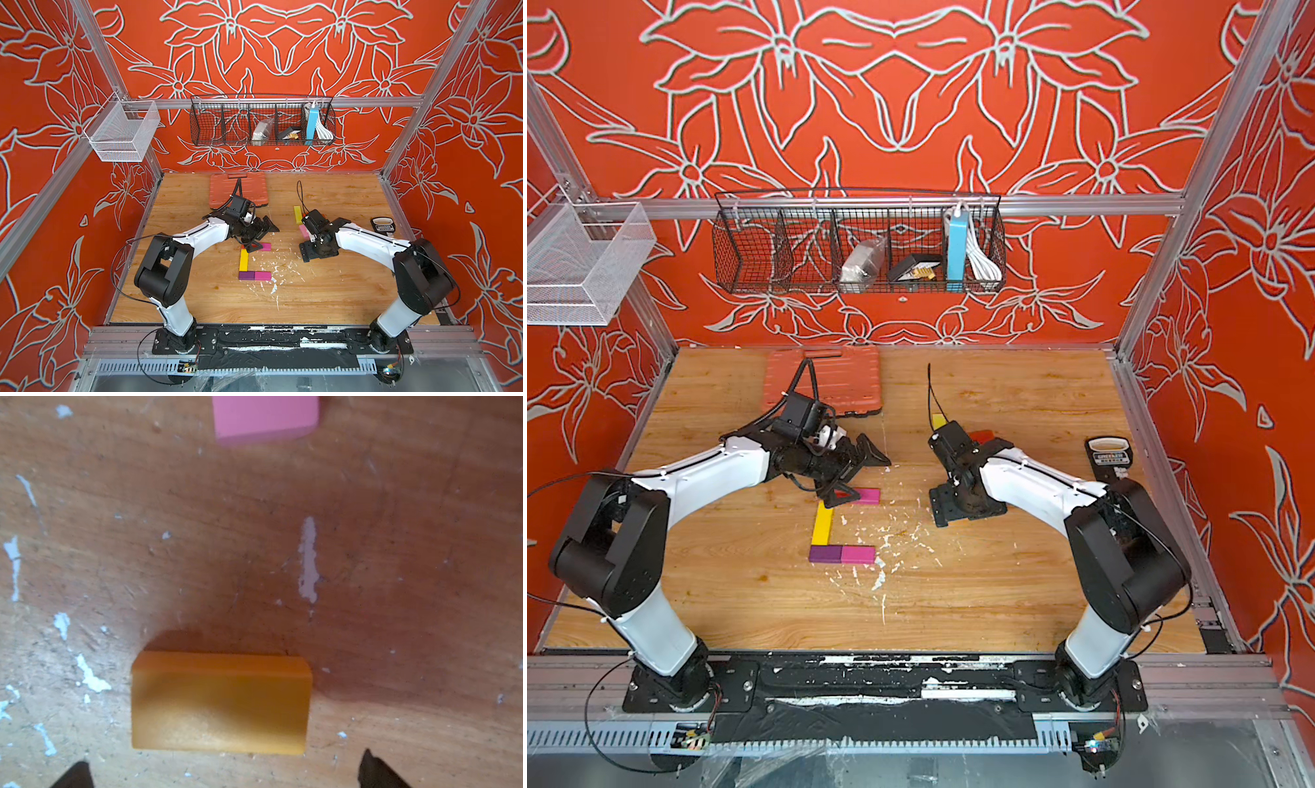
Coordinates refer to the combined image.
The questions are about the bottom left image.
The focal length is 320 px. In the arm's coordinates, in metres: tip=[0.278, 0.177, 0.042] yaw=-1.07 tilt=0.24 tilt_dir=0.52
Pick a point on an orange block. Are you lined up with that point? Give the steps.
Orange block: pixel (221, 702)
Going straight down, the gripper lands at: (230, 746)
Offset right in the picture ≈ -0.003 m
Offset up in the picture ≈ 0.015 m
Picture right, in the arm's axes = (cos(yaw), sin(yaw)) = (cos(-1.07), sin(-1.07)) = (0.480, -0.877)
Picture up, in the arm's axes = (-sin(yaw), cos(yaw)) = (0.877, 0.480)
Move = offset right × picture right + offset up × picture up = -0.003 × (0.480, -0.877) + 0.015 × (0.877, 0.480) = (0.012, 0.010) m
Target = tip + move = (0.278, 0.177) + (0.012, 0.010) = (0.290, 0.187) m
Length of the move = √(0.012² + 0.010²) = 0.016 m
Lined up (within 0.02 m)? 0.016 < 0.02, so yes
